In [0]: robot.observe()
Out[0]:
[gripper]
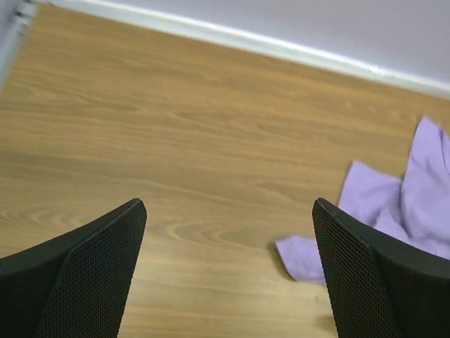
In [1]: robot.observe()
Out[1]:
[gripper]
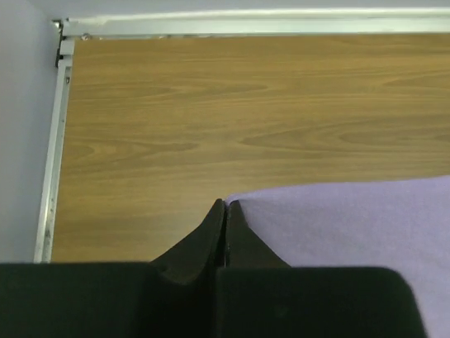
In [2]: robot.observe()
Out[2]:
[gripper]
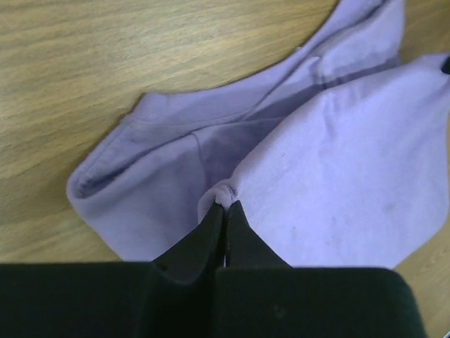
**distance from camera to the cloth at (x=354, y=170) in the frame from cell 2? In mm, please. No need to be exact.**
255mm

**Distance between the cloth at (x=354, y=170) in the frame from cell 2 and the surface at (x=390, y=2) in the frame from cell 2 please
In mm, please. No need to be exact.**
130mm

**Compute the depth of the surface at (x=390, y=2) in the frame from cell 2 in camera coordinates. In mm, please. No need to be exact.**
233mm

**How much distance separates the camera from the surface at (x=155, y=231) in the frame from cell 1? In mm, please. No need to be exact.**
386mm

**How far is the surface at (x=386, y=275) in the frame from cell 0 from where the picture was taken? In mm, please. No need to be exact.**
74mm

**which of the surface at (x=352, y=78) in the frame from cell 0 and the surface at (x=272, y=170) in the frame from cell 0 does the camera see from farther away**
The surface at (x=352, y=78) in the frame from cell 0

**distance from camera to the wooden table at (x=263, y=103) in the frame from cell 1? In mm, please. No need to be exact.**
396mm

